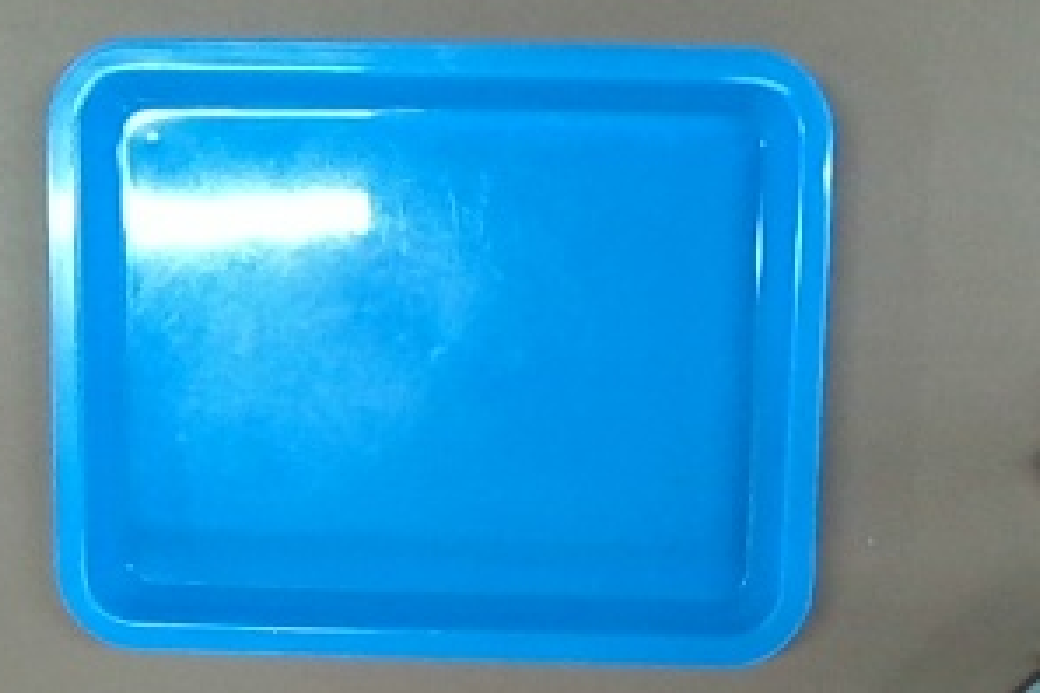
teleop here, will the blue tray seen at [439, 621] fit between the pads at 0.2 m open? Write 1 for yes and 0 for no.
0

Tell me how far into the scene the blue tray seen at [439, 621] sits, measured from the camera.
61.1 cm

